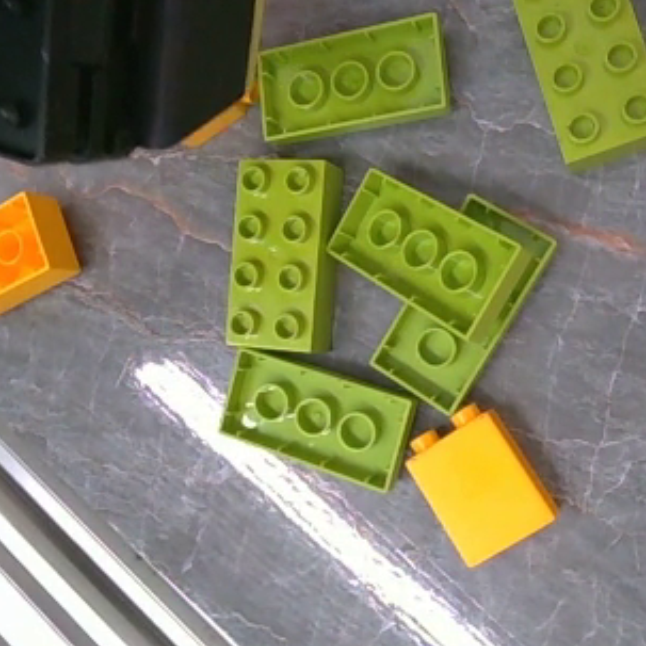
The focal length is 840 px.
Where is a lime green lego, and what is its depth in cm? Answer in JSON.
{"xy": [280, 303], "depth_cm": 27.7}
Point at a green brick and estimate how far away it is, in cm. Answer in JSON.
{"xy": [583, 37], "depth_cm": 24.7}
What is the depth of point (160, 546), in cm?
31.1
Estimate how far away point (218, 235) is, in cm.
30.6
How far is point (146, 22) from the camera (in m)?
0.196
